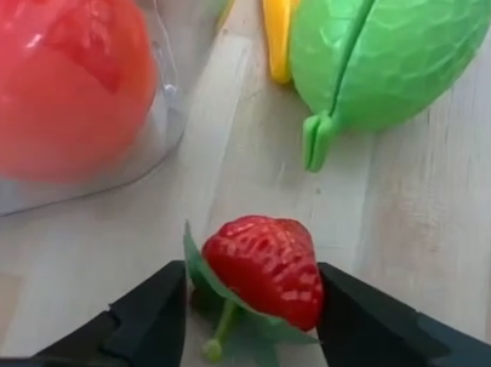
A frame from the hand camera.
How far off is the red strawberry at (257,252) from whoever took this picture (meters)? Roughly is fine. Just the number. 0.10
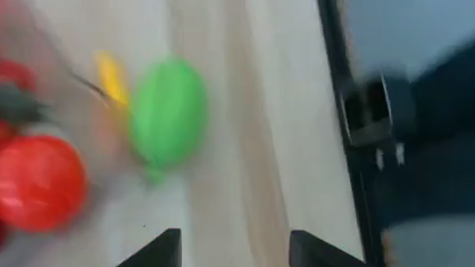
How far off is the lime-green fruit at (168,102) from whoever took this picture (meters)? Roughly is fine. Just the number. 0.22
